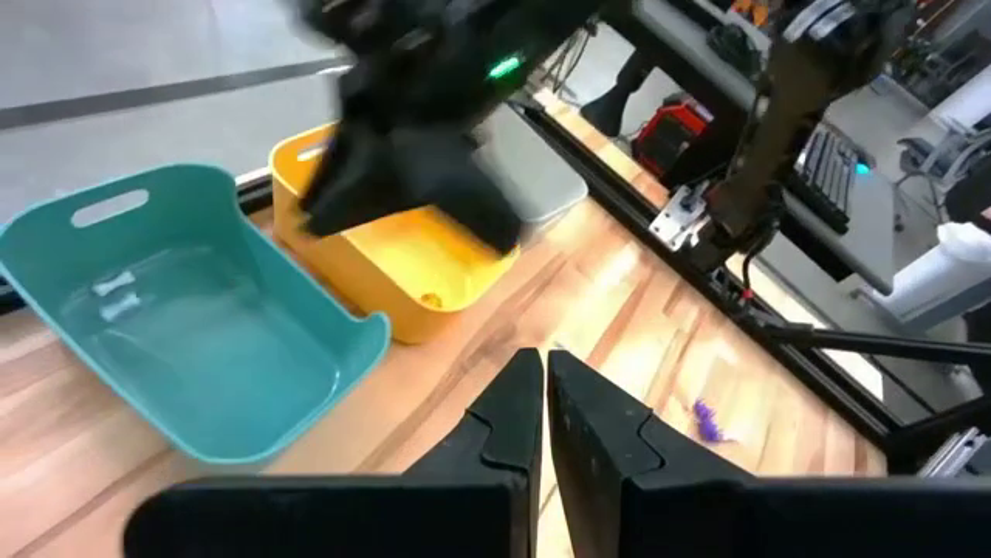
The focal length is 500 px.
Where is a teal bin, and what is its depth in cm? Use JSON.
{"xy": [205, 326], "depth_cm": 36.7}
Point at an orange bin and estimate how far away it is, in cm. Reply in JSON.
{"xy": [408, 265], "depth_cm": 48.8}
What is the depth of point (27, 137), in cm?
133.1
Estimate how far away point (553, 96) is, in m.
0.855
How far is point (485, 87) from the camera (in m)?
0.228
